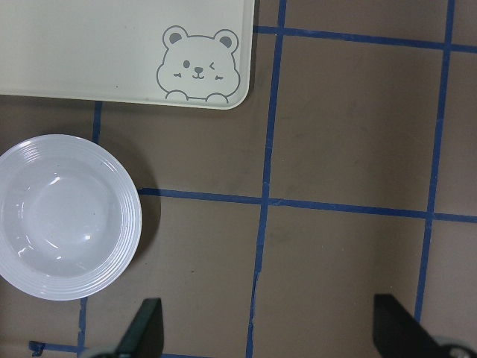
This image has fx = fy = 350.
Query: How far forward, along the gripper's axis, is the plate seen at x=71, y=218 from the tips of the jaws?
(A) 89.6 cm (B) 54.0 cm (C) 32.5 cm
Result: C
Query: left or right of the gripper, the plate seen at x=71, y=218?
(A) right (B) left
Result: B
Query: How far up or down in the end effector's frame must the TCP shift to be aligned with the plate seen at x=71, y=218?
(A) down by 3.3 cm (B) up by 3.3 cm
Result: A
